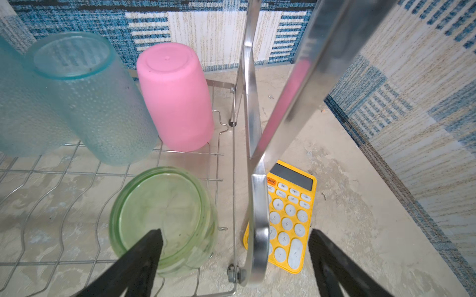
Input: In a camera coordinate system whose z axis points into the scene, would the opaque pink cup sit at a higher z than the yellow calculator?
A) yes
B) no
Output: B
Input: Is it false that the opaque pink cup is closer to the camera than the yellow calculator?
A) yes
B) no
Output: B
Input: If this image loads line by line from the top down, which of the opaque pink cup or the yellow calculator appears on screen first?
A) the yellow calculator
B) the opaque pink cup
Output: B
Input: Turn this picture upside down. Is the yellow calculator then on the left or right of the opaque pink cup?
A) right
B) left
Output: B
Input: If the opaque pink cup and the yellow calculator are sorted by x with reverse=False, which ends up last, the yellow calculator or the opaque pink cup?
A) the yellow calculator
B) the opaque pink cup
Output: A
